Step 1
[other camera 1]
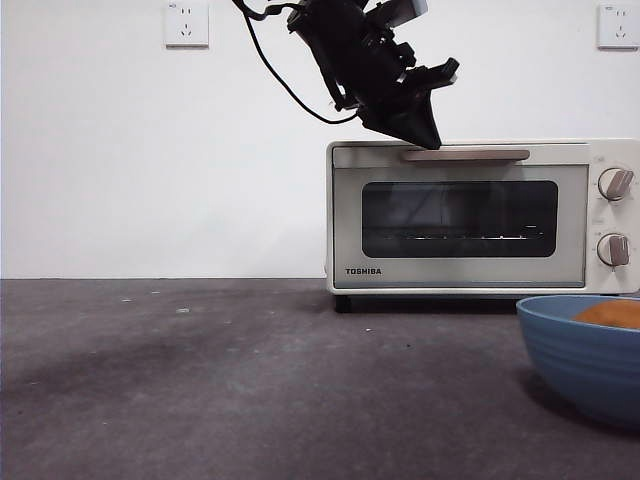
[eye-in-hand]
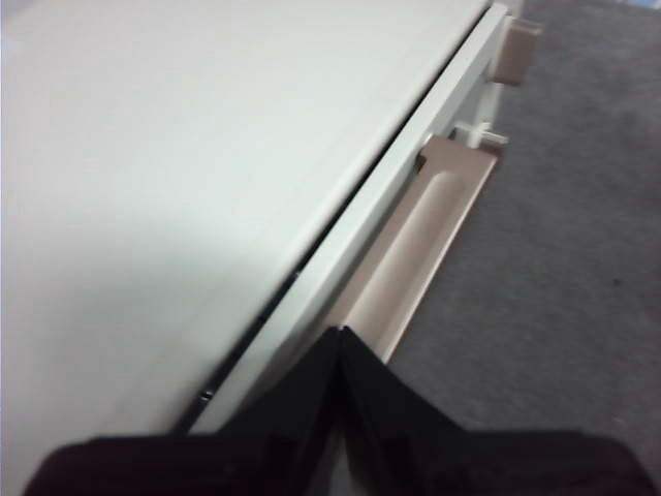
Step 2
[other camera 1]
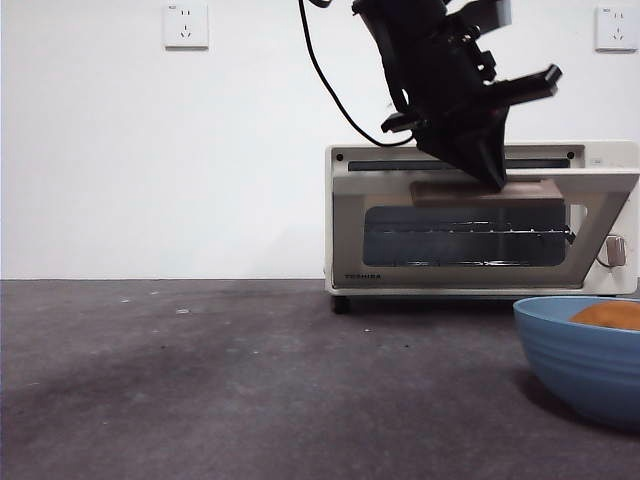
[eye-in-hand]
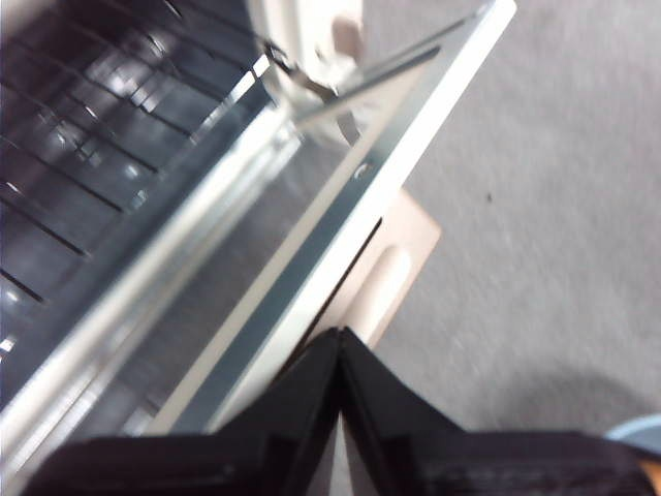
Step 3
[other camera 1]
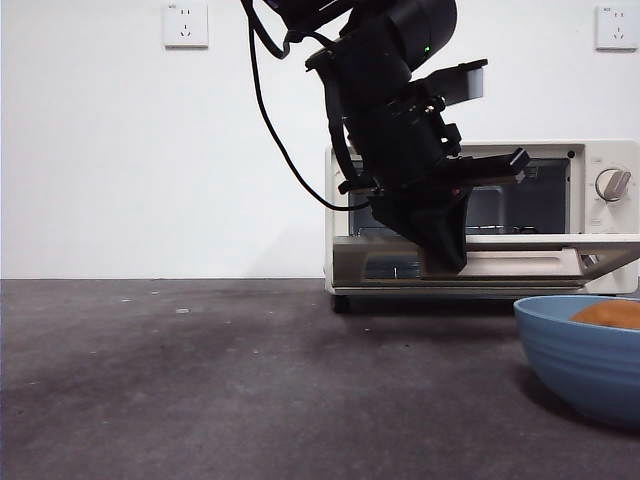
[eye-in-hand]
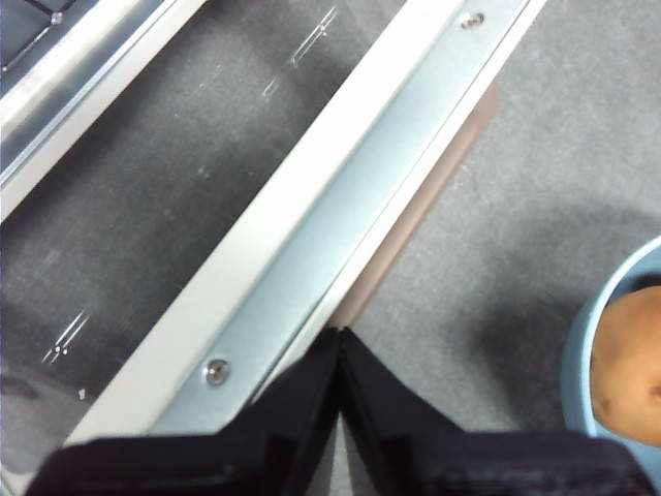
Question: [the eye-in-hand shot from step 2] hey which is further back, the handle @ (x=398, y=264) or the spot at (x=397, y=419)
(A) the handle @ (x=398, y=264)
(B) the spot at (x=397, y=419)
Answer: A

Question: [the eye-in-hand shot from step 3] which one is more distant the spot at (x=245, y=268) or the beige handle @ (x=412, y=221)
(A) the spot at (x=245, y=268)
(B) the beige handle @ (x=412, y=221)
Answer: B

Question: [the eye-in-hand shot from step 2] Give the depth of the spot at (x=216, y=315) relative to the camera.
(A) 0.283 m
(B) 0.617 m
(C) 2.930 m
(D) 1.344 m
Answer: A

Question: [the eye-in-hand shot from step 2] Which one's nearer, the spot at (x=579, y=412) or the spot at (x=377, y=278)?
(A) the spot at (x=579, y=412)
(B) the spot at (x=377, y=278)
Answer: B

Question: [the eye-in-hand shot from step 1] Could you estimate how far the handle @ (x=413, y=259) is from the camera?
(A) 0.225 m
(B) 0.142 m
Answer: B

